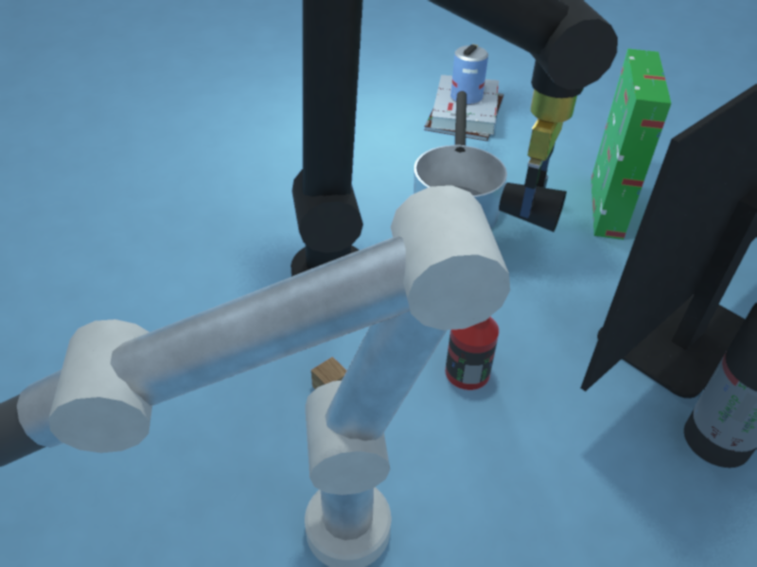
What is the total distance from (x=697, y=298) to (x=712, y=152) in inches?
13.89

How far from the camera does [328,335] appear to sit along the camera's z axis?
0.53m

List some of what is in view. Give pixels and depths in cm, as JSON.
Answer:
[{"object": "can", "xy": [469, 74], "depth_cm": 146.0}, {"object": "monitor", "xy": [687, 256], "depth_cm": 82.9}]

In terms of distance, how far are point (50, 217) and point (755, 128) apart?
1.15 metres

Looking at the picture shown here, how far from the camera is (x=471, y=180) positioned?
1323 millimetres

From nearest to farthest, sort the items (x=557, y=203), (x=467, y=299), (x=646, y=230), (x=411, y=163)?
(x=467, y=299), (x=646, y=230), (x=557, y=203), (x=411, y=163)

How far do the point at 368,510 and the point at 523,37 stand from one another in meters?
0.62

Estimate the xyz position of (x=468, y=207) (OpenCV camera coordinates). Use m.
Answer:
(0.070, -0.059, 0.518)

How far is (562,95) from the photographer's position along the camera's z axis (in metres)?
0.94

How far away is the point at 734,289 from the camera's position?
3.743 feet

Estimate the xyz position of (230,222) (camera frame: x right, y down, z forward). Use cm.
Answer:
(-27.8, -11.4, 124.9)

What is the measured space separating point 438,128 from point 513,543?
37.57 inches

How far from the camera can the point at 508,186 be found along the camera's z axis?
110.9cm

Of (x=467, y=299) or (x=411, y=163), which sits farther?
(x=411, y=163)

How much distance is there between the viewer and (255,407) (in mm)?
943

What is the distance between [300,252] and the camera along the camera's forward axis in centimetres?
113.6

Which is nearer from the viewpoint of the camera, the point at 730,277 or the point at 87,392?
the point at 87,392

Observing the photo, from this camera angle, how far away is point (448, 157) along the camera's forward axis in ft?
4.26
